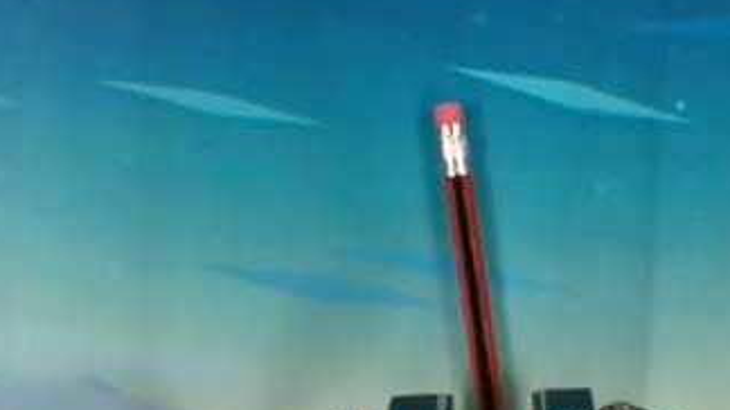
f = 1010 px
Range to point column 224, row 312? 29.6 centimetres
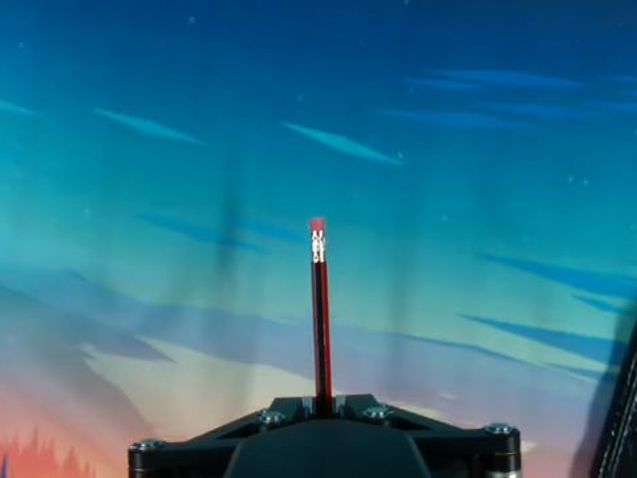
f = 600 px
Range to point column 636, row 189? 33.1 centimetres
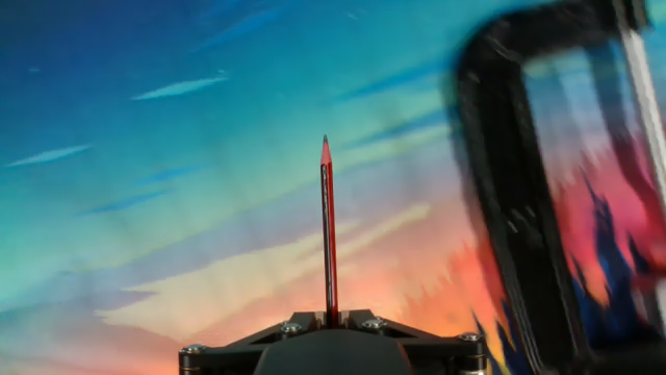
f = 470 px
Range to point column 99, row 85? 32.3 centimetres
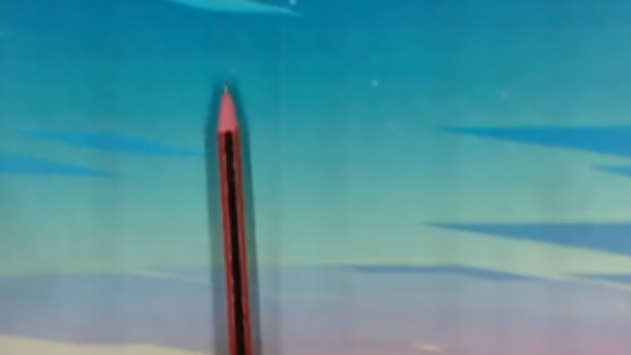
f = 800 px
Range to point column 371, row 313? 29.1 centimetres
